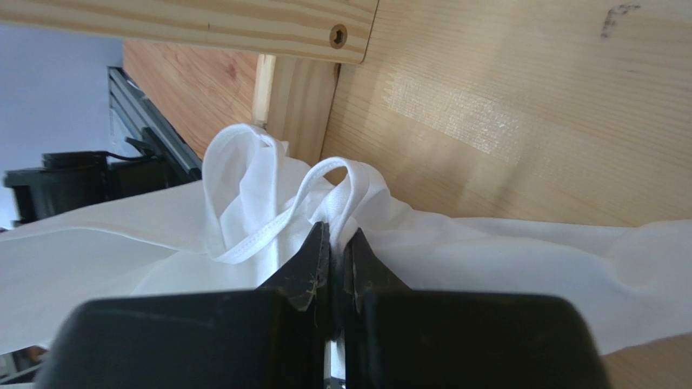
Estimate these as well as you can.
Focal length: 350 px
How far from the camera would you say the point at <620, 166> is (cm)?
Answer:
Somewhere near 11.8 centimetres.
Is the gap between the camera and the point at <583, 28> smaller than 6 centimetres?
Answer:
no
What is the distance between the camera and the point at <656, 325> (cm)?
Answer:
It's 11.3 centimetres away.
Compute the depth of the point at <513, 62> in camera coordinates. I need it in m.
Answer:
Looks like 0.137 metres.
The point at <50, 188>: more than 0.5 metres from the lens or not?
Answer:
no
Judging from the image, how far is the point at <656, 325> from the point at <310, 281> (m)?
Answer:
It comes to 0.115 metres.
